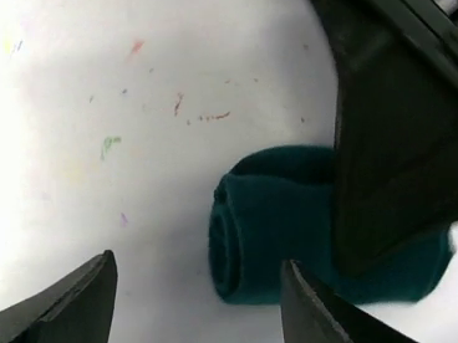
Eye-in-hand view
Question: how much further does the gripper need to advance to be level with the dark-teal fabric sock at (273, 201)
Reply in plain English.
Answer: Along where the gripper points, the separation between its tips and the dark-teal fabric sock at (273, 201) is 3.6 cm.

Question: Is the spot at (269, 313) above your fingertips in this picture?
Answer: No.

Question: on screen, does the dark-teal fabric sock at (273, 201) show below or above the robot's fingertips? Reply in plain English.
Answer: In the 2D image, the dark-teal fabric sock at (273, 201) is above the robot's fingertips.

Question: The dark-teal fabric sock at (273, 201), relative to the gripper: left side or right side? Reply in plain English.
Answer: Relative to the gripper, the dark-teal fabric sock at (273, 201) is on the right.

